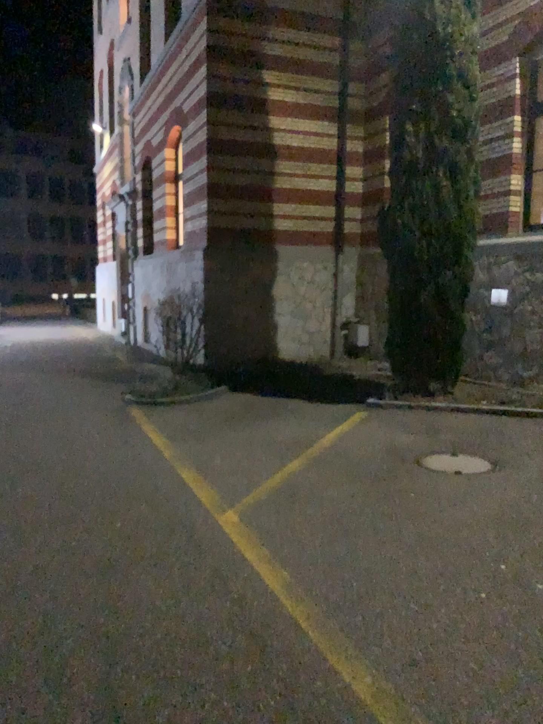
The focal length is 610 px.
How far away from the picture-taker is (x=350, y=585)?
10.3ft

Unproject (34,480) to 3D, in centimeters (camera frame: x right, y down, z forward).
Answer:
(-191, 103, 491)

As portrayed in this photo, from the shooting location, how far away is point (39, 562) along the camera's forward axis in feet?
11.6

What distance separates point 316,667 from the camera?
249cm

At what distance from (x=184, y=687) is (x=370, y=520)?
1943mm

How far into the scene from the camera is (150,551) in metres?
3.66

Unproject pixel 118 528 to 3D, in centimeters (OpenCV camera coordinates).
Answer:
(-100, 115, 401)

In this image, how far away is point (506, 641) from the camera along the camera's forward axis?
263 centimetres

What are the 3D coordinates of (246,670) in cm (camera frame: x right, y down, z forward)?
(-10, 129, 249)

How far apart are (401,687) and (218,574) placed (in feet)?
4.13

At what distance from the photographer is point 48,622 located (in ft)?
9.53

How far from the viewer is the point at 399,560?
343 cm

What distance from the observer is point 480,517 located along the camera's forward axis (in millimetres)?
4031

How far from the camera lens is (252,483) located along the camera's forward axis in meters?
4.80

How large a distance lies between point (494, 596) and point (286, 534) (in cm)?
130
